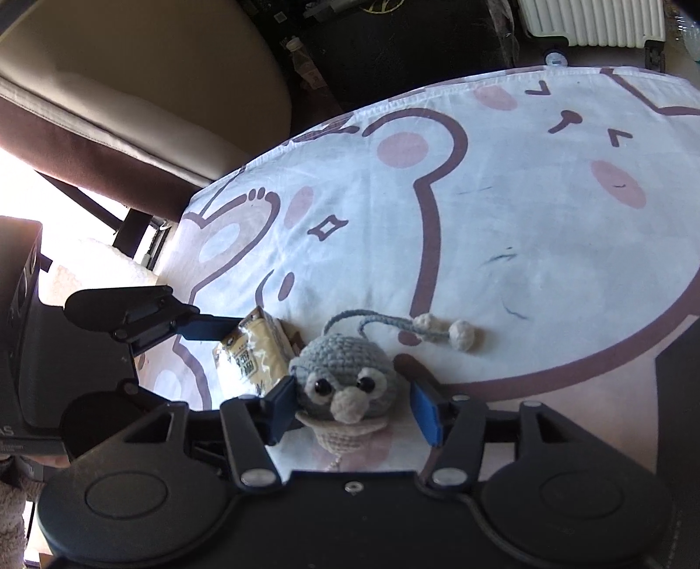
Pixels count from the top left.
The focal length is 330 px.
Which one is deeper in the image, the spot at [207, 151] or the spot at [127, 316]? The spot at [207, 151]
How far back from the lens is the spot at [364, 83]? 20.2 inches
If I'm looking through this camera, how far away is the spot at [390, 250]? 8.4 inches
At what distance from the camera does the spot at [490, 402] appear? 5.7 inches
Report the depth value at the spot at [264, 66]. 21.8 inches
